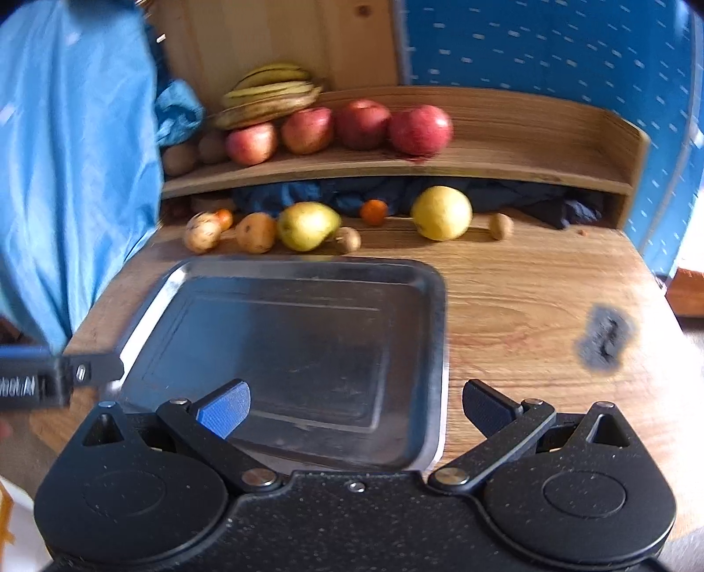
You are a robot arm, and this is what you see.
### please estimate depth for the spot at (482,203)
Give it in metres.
0.360 meters.

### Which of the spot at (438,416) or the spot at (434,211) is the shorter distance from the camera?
The spot at (438,416).

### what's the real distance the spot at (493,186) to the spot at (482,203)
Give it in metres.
0.026 meters.

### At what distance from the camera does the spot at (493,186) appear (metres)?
0.346 meters.

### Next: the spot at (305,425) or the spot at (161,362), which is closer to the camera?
The spot at (305,425).

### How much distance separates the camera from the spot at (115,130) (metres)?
0.325 meters.

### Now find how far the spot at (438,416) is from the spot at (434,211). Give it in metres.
0.198 meters.

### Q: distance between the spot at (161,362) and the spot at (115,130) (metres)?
0.349 meters.

